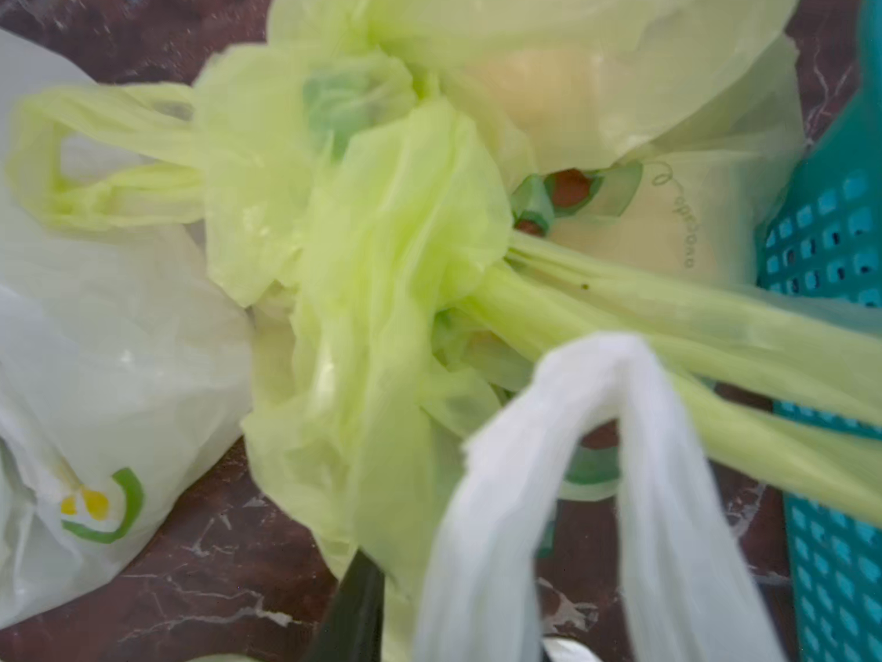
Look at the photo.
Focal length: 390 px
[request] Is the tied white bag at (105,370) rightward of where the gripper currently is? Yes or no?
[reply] No.
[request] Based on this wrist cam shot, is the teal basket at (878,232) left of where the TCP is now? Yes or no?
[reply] No.
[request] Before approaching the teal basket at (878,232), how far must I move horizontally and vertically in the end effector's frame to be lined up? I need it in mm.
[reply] Move the gripper 109 millimetres right and 64 millimetres up.
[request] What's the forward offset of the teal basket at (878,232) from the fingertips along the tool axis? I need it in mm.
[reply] Something like 32 millimetres.
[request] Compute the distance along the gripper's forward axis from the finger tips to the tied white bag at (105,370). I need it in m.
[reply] Approximately 0.043 metres.
